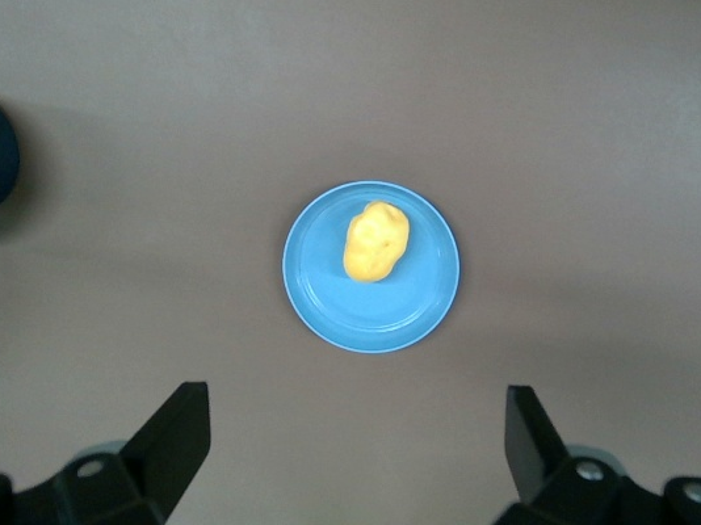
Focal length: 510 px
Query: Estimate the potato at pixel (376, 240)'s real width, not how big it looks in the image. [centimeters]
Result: ~6.5 centimeters
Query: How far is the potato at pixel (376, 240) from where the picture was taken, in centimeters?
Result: ~53.8 centimeters
